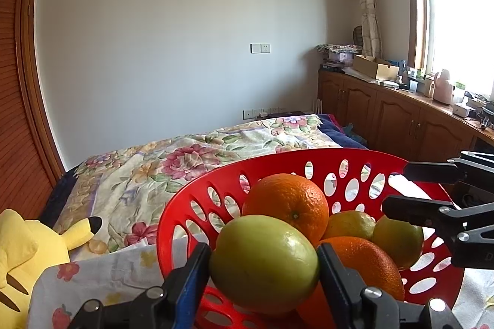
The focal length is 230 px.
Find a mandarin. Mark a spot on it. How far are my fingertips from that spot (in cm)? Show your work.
Where the fingertips would meet: pixel (265, 248), depth ~ 13.1 cm
Mandarin: pixel (286, 197), depth ~ 17.5 cm
Ahead = object depth - fingertip depth = 17.5 - 13.1 = 4.4 cm
Right of the fingertips ~ 1.6 cm
Down from the fingertips ~ -2.8 cm
Straight-line distance = sqrt(ahead**2 + right**2 + down**2) = sqrt(4.4**2 + 1.6**2 + (-2.8)**2) = 5.5 cm
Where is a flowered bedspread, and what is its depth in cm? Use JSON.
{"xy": [127, 185], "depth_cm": 80.9}
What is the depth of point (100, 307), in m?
0.06
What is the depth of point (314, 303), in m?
0.13
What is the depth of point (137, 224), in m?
0.65
